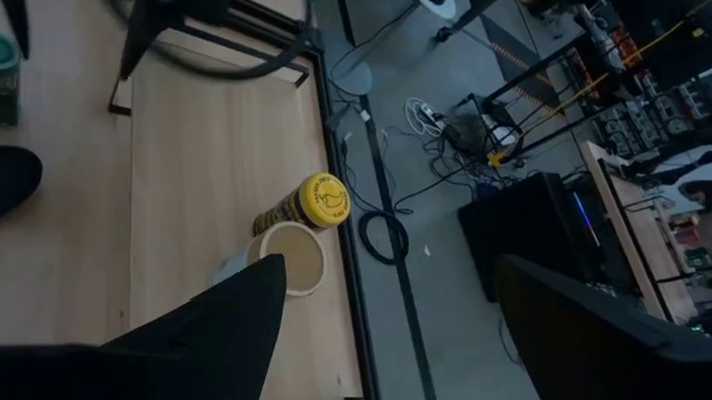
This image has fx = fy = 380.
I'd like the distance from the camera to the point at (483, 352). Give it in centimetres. roughly 200.4 cm
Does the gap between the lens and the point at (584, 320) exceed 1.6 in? yes
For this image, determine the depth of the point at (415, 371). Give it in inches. roughly 65.6 in
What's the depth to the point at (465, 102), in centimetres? roughly 288.6 cm
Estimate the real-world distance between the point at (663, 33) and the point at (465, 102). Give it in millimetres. roughly 1192 mm
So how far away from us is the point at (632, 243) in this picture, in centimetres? roughly 188.7 cm
